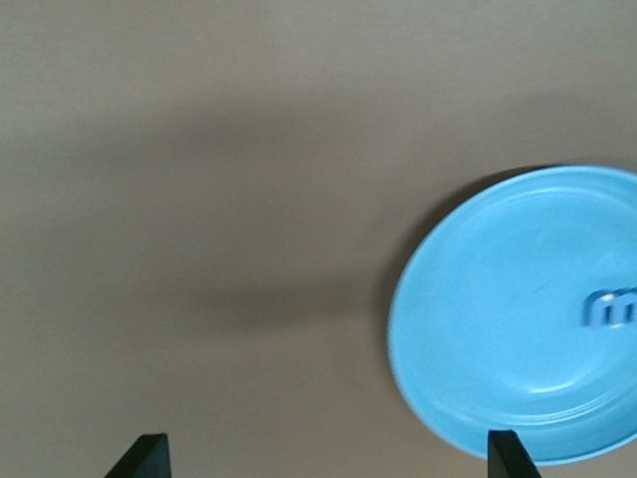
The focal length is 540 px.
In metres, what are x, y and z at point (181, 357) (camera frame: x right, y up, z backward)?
(-0.087, -0.076, -0.353)

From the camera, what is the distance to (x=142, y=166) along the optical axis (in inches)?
12.37

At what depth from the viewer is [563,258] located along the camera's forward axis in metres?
0.31

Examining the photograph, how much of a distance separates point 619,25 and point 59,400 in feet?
1.34

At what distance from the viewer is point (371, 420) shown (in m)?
0.36

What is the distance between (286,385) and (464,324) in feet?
0.40

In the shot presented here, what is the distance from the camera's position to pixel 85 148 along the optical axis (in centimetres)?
31.3

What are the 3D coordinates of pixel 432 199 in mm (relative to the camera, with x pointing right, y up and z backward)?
(67, 23, -310)

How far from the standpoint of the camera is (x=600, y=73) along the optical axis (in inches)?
11.05

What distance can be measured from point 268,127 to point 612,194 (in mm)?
197

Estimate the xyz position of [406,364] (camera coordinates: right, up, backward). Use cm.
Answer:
(5.4, -7.6, -32.5)

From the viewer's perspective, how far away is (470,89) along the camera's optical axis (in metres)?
0.29

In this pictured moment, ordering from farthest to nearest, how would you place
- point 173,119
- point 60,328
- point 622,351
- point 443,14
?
1. point 60,328
2. point 622,351
3. point 173,119
4. point 443,14

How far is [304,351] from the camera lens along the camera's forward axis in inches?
13.66

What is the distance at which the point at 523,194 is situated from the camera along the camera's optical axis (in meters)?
0.30

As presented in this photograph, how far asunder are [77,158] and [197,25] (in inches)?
4.00

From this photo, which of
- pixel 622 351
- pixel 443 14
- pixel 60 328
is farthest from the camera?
pixel 60 328

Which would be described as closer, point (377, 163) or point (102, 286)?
point (377, 163)

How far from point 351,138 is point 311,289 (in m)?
0.10

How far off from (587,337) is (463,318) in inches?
3.20

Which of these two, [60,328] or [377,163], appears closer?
[377,163]

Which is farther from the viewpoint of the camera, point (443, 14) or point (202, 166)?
point (202, 166)

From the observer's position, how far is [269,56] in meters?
0.29
